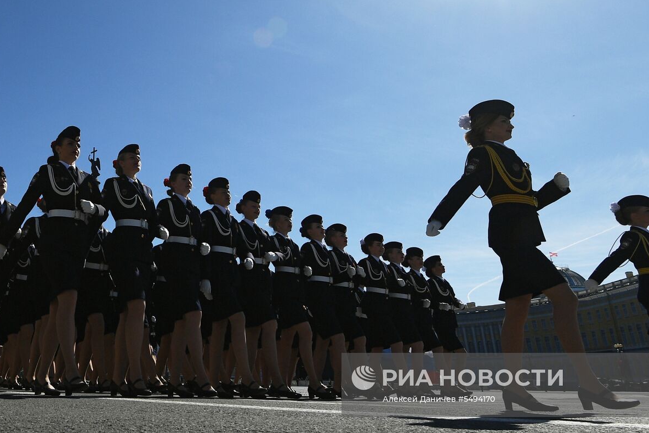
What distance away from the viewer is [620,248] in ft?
21.1

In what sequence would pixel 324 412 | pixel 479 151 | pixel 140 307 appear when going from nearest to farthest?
pixel 324 412 < pixel 479 151 < pixel 140 307

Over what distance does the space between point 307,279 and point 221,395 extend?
2.83m

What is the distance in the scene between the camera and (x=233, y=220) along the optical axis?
774 cm

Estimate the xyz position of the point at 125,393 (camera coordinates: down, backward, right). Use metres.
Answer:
(1.71, -5.97, -1.93)

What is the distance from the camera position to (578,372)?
3909mm

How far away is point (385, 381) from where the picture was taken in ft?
31.1

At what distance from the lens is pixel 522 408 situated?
465 cm

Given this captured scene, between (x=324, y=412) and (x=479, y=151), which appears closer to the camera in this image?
(x=324, y=412)

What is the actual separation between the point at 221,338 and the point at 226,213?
1.54 meters

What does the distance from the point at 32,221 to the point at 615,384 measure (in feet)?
134

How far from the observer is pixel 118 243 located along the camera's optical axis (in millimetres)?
6212

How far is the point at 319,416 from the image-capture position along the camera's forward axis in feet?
9.77

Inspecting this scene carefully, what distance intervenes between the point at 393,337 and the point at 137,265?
461 cm

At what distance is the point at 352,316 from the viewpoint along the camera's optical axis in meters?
8.73

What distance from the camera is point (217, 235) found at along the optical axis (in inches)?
291

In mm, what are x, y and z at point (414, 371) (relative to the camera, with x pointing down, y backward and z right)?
(2343, -9191, 1359)

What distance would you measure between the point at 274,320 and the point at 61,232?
277 cm

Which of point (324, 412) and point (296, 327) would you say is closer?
point (324, 412)

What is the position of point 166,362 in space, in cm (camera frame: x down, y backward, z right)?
(238, -999, -257)

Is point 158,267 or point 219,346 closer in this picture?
point 219,346

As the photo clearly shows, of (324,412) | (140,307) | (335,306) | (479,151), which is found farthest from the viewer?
(335,306)

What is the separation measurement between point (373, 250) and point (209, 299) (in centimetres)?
407
